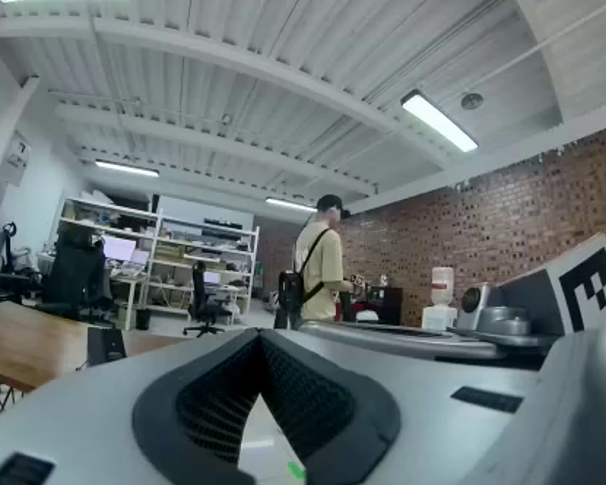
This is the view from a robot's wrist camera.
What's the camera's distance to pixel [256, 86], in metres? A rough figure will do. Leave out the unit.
1.91
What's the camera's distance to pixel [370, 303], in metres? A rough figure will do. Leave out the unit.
3.41
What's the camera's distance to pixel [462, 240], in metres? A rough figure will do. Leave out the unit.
2.72
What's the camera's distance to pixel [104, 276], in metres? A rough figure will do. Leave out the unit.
2.00
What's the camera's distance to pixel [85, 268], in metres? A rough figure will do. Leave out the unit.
1.10
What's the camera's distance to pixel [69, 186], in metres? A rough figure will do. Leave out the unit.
2.68
